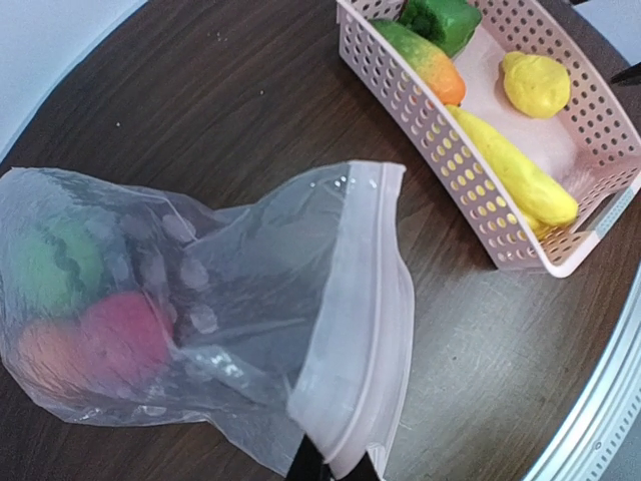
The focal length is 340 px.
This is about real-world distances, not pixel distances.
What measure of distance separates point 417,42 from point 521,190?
15.4cm

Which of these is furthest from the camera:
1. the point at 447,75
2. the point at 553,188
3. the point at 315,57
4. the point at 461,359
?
the point at 315,57

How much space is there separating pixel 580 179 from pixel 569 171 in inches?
0.71

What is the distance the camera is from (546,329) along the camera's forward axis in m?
0.283

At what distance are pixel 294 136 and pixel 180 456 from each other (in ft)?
1.025

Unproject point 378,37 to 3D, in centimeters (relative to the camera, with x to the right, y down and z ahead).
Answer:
(3.7, -16.1, 21.9)

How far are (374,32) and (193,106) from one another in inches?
7.19

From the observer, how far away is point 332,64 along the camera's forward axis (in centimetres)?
30.3

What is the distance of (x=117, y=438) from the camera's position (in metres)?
0.247

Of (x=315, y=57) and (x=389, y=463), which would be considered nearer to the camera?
(x=389, y=463)

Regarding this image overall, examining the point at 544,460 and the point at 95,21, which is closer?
the point at 544,460

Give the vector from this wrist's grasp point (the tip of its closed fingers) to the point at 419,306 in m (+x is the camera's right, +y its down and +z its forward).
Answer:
(0.076, -0.006, 0.186)

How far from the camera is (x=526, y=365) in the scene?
277 mm

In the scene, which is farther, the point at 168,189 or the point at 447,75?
the point at 168,189

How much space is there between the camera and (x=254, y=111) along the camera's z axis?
0.293 m

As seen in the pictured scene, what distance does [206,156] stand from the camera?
28.5 cm

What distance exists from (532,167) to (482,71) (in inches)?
6.26

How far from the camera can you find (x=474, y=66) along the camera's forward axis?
1.019 ft

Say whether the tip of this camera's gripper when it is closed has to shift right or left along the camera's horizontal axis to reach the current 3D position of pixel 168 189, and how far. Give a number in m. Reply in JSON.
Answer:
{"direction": "left", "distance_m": 0.146}

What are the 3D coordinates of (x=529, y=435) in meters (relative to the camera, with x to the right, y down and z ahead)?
(0.205, 0.189, 0.268)

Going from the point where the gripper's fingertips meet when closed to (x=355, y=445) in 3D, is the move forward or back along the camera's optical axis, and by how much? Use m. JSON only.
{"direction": "back", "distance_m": 0.022}

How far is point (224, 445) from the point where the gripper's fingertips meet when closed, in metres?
0.220

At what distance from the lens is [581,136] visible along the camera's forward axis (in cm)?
29.5

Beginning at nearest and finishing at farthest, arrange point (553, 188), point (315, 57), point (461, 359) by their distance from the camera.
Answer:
1. point (553, 188)
2. point (461, 359)
3. point (315, 57)

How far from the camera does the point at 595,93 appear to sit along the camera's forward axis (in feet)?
0.812

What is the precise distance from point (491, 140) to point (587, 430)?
1.116 ft

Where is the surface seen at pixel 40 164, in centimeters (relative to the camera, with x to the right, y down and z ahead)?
(-32.4, -9.7, 27.4)
